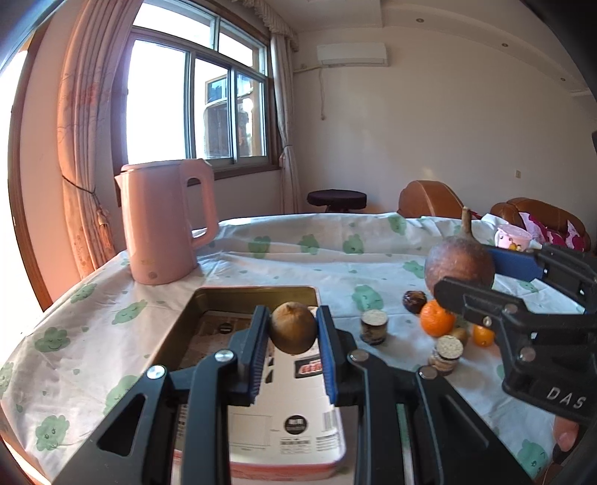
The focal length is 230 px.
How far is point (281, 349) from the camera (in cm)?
10.4
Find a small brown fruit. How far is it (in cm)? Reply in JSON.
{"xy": [293, 332], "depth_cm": 10.1}
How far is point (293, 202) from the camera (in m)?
2.42
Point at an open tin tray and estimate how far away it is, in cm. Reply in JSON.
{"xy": [258, 293], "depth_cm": 26.6}
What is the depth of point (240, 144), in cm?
178.0
